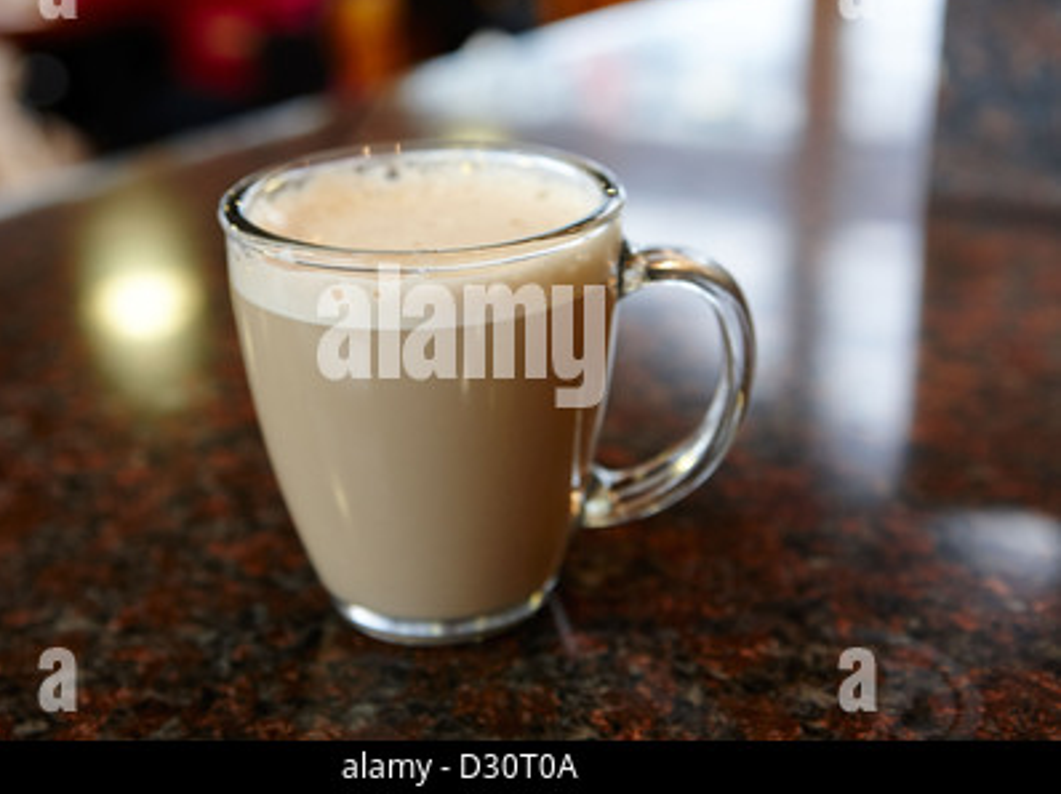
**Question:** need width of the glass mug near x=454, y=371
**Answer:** About 105 mm

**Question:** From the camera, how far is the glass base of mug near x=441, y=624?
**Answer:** About 427 mm

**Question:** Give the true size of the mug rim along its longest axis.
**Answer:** About 86 mm

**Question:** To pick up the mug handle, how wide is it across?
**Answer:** About 38 mm

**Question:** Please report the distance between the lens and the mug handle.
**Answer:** About 432 mm

